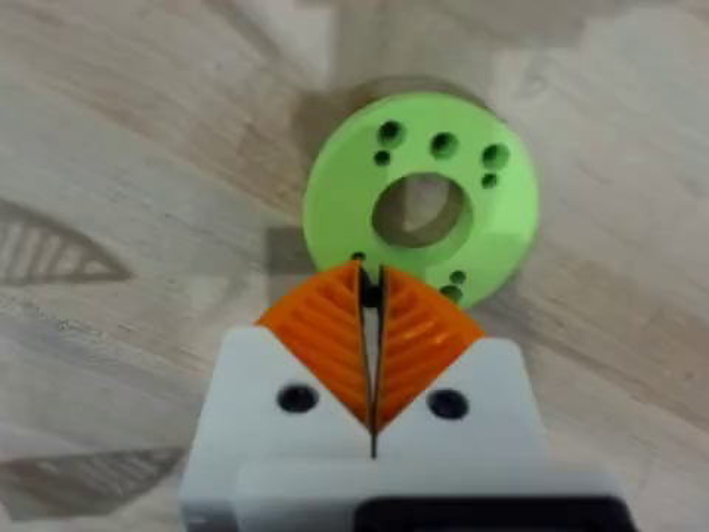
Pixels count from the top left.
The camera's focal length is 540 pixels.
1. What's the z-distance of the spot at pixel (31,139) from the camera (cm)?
20.0 cm.
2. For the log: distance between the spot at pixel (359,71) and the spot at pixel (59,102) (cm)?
10.8 cm.
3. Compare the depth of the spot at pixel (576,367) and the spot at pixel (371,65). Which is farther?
The spot at pixel (576,367).
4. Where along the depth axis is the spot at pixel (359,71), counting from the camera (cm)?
19.3 cm.
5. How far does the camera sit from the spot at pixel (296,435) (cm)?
12.7 cm.
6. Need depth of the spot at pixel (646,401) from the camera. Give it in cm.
27.3 cm.
